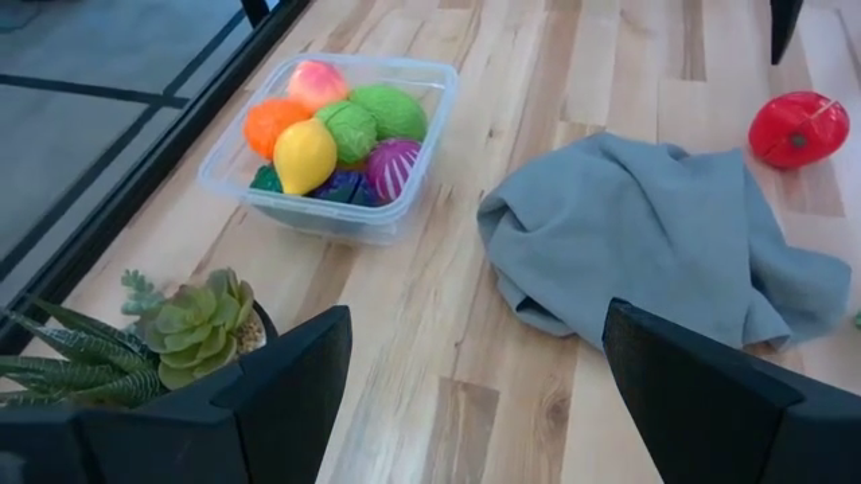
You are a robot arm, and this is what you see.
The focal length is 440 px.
> Looking from the gripper camera, is the grey cloth seen at (626, 219) or the red toy apple the one farther from the fingertips?
A) the grey cloth B) the red toy apple
B) the red toy apple
> Choose left or right: where is the yellow lemon relative to the gripper in the picture?
A) right B) left
B) left
> Looking at the photo, should the gripper move up or down to increase its distance from the yellow lemon?
A) up B) down
B) down
> Does moving the gripper forward 100 mm result in the fingertips stopping short of the yellow lemon?
A) Yes B) No
A) Yes
